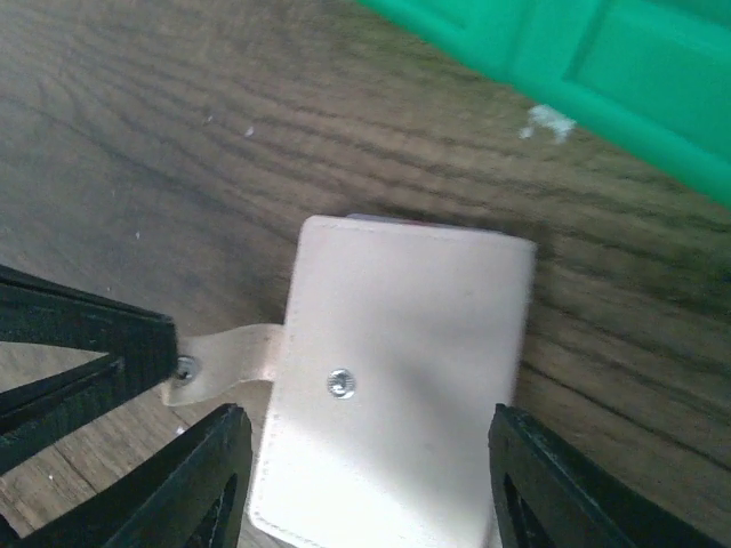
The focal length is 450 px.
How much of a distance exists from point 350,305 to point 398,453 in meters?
0.05

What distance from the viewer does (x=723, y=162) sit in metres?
0.09

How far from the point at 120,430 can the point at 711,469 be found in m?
0.21

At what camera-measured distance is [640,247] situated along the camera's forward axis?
0.13m

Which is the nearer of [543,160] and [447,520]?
[447,520]

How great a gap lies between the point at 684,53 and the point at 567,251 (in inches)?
2.34

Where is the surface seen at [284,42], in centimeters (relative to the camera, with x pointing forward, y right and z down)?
(19.2, -3.4, -10.0)

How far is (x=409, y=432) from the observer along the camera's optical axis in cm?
12.9

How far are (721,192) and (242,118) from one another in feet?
0.56

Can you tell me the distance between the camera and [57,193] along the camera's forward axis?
0.777ft

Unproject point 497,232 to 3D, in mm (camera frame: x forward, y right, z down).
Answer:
(145, 44, -14)

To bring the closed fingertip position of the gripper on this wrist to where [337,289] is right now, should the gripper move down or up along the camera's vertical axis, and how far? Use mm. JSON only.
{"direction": "up", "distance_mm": 29}

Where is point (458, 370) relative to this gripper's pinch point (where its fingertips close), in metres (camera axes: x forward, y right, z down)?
(0.032, 0.026, -0.007)

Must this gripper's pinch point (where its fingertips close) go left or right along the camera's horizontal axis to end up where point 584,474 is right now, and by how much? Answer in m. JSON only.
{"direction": "right", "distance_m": 0.031}

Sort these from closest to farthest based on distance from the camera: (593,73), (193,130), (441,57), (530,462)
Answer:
(530,462), (593,73), (441,57), (193,130)

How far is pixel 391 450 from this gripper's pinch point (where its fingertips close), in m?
0.04

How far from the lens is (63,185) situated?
23.6cm

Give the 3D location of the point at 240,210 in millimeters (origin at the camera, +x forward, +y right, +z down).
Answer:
(187, -52, -27)

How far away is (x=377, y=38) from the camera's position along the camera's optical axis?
0.571 feet

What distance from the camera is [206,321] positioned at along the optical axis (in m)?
0.18

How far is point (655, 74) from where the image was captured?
0.10 meters

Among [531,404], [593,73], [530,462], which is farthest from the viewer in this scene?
[531,404]

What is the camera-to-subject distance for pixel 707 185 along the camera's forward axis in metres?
0.10

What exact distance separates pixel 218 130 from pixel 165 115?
0.04m

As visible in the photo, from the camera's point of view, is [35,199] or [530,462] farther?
[35,199]

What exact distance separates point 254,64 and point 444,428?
17.0 centimetres

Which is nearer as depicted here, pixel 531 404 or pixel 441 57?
pixel 531 404
